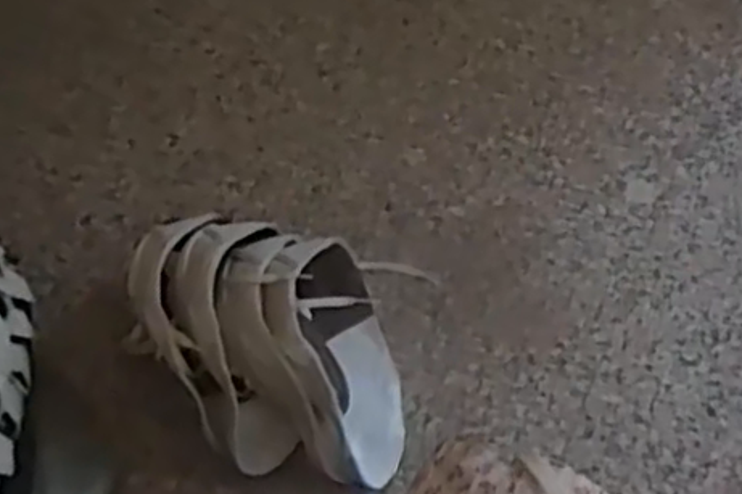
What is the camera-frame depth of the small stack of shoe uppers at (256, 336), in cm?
85.0
